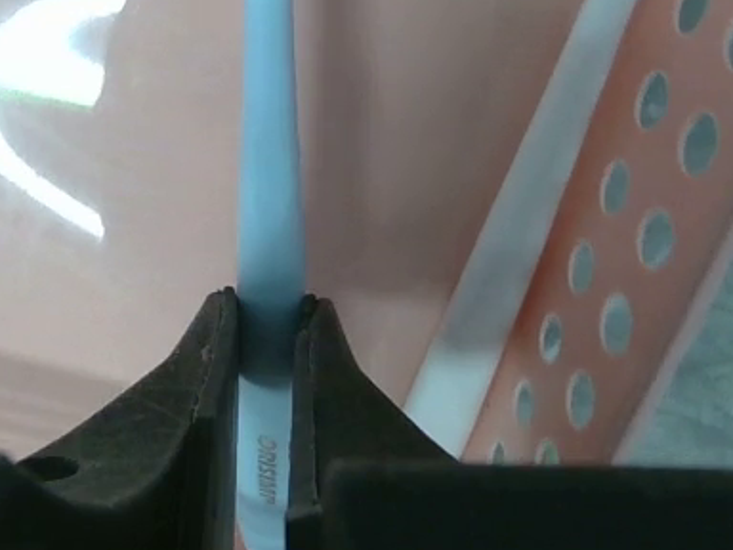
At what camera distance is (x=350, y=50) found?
13.8 cm

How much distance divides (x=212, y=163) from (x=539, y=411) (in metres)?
0.072

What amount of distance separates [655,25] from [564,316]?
0.159 feet

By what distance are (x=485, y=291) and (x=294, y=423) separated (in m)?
0.080

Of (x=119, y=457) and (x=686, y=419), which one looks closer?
(x=119, y=457)

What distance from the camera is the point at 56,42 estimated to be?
0.134 m

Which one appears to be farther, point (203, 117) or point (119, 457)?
point (203, 117)

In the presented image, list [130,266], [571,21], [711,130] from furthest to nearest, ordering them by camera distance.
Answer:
[130,266], [571,21], [711,130]

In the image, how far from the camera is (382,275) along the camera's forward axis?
161 mm

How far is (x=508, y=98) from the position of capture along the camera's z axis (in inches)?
5.64

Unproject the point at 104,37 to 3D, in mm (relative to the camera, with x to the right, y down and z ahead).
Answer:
(-44, -40, 134)

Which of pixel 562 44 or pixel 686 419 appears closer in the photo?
pixel 562 44

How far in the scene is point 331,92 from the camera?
0.464ft

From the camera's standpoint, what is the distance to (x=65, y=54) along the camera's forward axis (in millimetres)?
135

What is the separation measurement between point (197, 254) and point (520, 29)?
0.235 feet

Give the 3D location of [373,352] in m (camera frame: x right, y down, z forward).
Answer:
(0.001, 0.015, 0.170)

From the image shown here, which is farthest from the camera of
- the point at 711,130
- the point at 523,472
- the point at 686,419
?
the point at 686,419

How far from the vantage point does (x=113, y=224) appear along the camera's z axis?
15.3 cm

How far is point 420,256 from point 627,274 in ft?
0.144

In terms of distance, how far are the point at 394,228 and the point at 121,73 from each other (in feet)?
0.186

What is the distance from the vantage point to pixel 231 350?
0.116m

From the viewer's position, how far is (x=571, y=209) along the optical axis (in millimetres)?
143

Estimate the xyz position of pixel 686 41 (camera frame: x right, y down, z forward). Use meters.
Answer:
(0.044, -0.033, 0.116)
